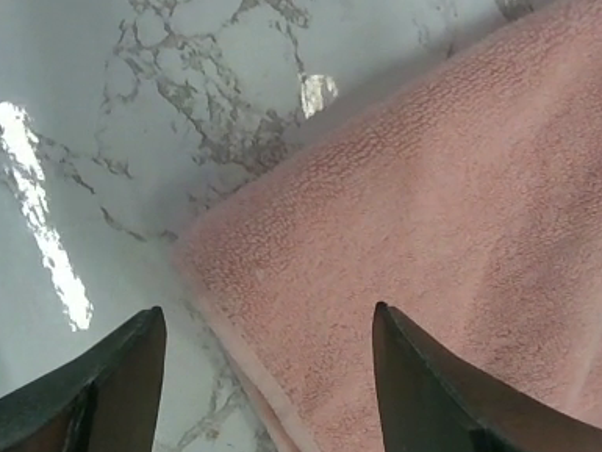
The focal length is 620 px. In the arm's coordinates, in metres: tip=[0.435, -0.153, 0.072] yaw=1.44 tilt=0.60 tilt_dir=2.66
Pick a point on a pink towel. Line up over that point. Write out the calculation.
Pink towel: at (551, 199)
Going straight down, the gripper lands at: (238, 263)
Error right in the picture ≈ 0.107 m
Error up in the picture ≈ 0.013 m
Picture right, in the arm's axes = (cos(yaw), sin(yaw)) = (cos(1.44), sin(1.44)) = (0.130, 0.991)
Picture up, in the arm's axes = (-sin(yaw), cos(yaw)) = (-0.991, 0.130)
Move = error right × picture right + error up × picture up = 0.107 × (0.130, 0.991) + 0.013 × (-0.991, 0.130) = (0.001, 0.108) m
New position = tip + move = (0.435, -0.153) + (0.001, 0.108) = (0.436, -0.045) m
Length of the move = √(0.001² + 0.108²) = 0.108 m
Already lined up (within 0.02 m)? 0.108 ≥ 0.02, so no
